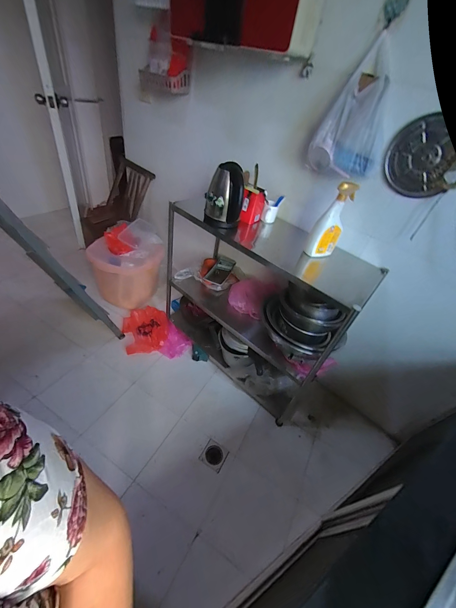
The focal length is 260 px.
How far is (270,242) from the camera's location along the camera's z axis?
4.456ft

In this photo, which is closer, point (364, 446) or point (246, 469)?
point (246, 469)

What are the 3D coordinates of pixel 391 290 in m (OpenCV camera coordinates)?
(0.665, -0.054, 1.042)

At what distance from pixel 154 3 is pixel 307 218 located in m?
1.148

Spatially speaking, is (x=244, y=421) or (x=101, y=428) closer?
(x=101, y=428)

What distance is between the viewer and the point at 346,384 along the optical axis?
55.09 inches

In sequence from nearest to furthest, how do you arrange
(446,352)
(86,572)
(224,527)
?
(86,572)
(224,527)
(446,352)

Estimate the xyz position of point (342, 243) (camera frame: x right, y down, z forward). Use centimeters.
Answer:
(49.3, -25.9, 110.0)

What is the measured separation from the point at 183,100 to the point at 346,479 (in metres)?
2.006

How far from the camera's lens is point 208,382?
1372 millimetres

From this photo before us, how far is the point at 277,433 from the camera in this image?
1.228m

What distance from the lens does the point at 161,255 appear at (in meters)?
1.763

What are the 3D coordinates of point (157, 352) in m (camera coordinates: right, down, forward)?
(-0.393, 0.272, 1.435)

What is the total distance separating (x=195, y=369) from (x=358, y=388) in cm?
87.9

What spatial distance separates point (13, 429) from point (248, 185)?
1.133m

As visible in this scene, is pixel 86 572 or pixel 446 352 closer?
pixel 86 572

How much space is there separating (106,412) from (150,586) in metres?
0.615

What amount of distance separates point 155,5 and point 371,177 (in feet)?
3.955

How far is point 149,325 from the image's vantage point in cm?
153.6

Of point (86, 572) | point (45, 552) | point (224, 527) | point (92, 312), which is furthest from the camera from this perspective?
point (92, 312)

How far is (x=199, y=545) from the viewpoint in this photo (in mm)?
897

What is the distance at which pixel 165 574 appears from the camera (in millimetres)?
840

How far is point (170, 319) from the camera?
156.0cm
